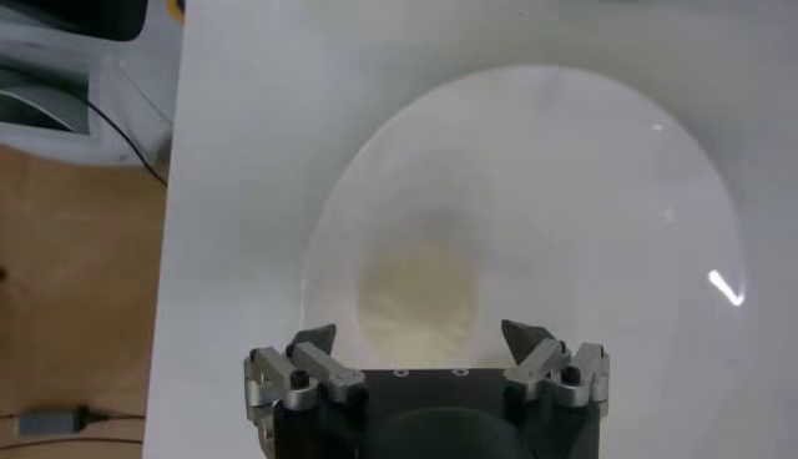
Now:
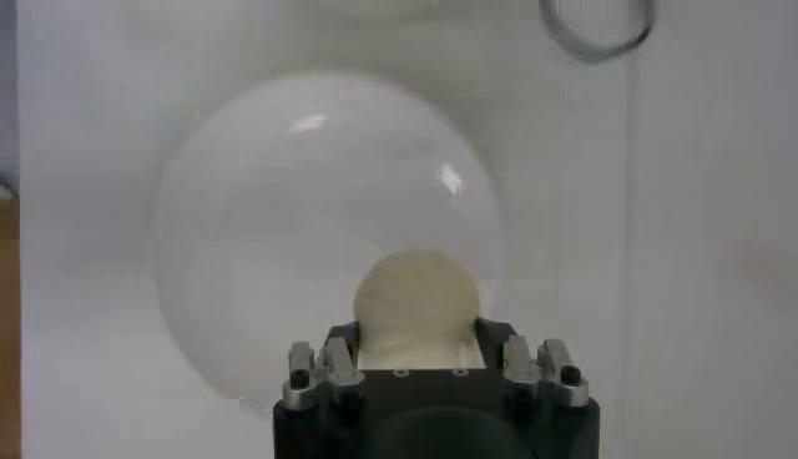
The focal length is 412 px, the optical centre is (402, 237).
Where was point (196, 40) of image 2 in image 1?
[384, 18]
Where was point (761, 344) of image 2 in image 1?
out of view
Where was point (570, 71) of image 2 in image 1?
out of view
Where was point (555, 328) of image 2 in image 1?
[779, 436]
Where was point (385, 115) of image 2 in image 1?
[609, 133]
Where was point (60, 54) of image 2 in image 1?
[231, 28]
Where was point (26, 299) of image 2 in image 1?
[163, 318]
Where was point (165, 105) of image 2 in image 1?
[338, 98]
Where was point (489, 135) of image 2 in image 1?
[732, 169]
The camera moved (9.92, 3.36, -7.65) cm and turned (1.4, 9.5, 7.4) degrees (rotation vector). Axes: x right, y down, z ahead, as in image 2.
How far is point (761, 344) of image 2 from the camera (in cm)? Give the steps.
In image 1: out of view, so can't triangulate
Estimated depth ≈ 54.4 cm
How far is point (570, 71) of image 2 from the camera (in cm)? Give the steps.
In image 1: out of view, so can't triangulate
Estimated depth ≈ 45.1 cm
